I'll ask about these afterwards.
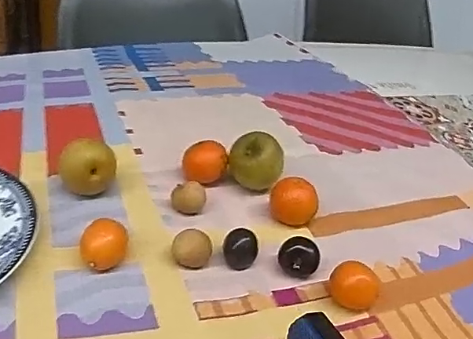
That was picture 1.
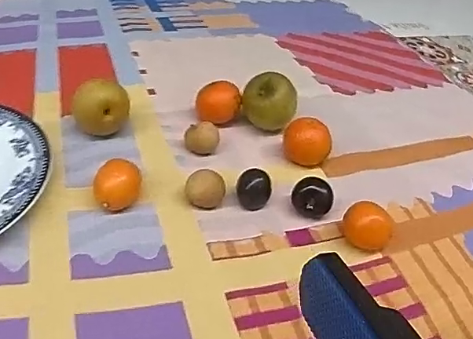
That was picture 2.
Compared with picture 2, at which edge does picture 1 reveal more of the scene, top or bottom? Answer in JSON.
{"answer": "top"}
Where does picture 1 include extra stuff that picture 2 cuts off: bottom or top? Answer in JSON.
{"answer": "top"}
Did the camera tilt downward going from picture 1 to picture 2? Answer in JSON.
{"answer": "yes"}
